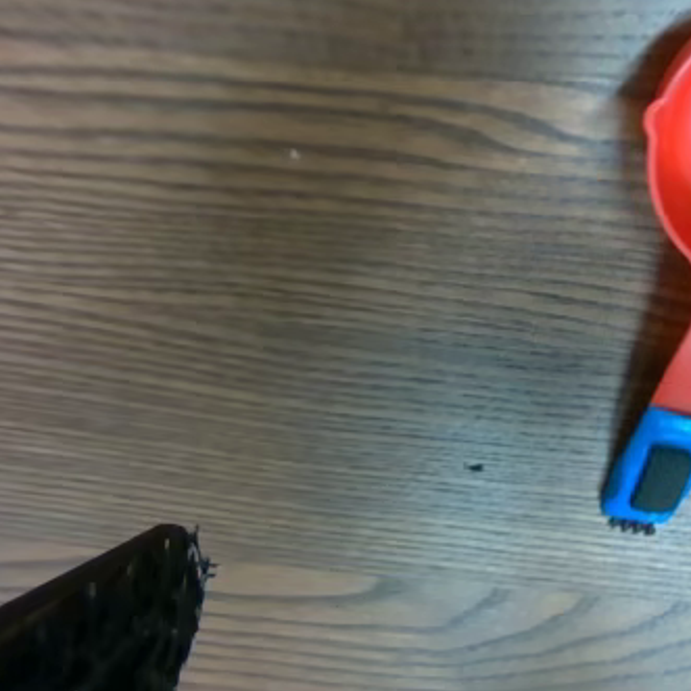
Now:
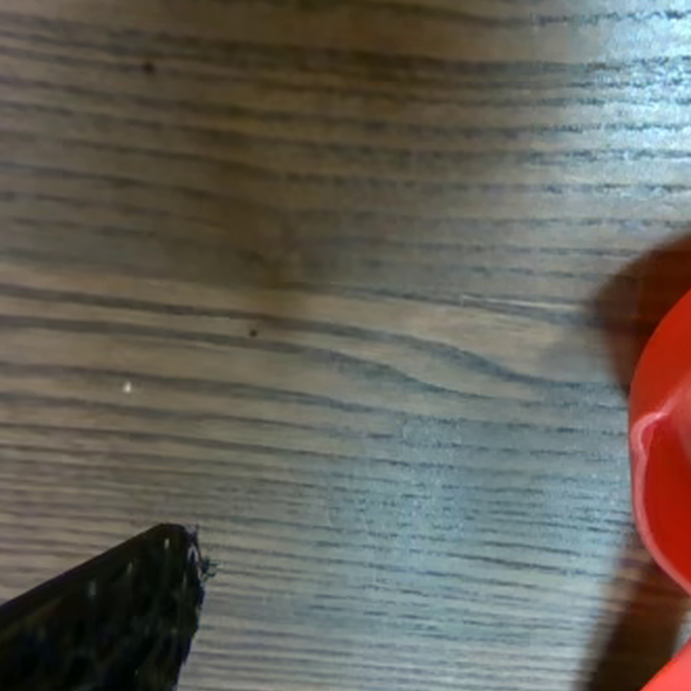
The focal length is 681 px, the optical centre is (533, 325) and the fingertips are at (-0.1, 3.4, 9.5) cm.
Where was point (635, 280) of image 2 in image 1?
[650, 57]
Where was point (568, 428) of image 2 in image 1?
[606, 179]
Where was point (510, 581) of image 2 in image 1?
[564, 315]
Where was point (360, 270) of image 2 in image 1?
[458, 56]
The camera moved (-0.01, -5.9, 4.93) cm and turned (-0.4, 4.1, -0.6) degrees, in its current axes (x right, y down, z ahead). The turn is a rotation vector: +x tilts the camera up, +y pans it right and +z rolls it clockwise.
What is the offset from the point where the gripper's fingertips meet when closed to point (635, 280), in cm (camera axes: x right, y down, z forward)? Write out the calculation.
Same point in image 1: (650, 57)
Lens distortion: small
Without the rotation = (650, 57) rotated by (0.4, -4.1, 0.6) degrees = (603, 55)
Shift in y = 55 - 280 = -225 px
Pixels from centre = 55 - 325 = -270 px
Depth = (focal length × move down - pixels from centre × move ahead) / shift = (681 × (-5.9) - (-270) × 4.93) / (-225) = (-4017.9 - (-1331.1)) / (-225) = -2686.8 / (-225) = 11.9 cm
Right of the camera = (x - centre x) × depth / focal length = (635 - 533) × 11.9 / 681 = 1.8 cm
Down from the camera = (y - centre y) × depth / focal length = (280 - 325) × 11.9 / 681 = -0.8 cm
Offset = (right, down, depth) - fingertips = (1.8, -0.8, 11.9) - (-0.1, 3.4, 9.5) = (1.9, -4.2, 2.4) cm
Between the fingers? no
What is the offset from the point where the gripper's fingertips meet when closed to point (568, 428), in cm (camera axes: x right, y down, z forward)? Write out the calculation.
Same point in image 1: (606, 179)
Lens distortion: small
Without the rotation = (606, 179) rotated by (0.4, -4.1, 0.6) degrees = (559, 175)
Shift in y = 175 - 428 = -253 px
Pixels from centre = 175 - 325 = -150 px
Depth = (focal length × move down - pixels from centre × move ahead) / shift = (681 × (-5.9) - (-150) × 4.93) / (-253) = (-4017.9 - (-739.5)) / (-253) = -3278.4 / (-253) = 13.0 cm
Right of the camera = (x - centre x) × depth / focal length = (568 - 533) × 13.0 / 681 = 0.7 cm
Down from the camera = (y - centre y) × depth / focal length = (428 - 325) × 13.0 / 681 = 2.0 cm
Offset = (right, down, depth) - fingertips = (0.7, 2.0, 13.0) - (-0.1, 3.4, 9.5) = (0.8, -1.4, 3.5) cm
Between the fingers? no
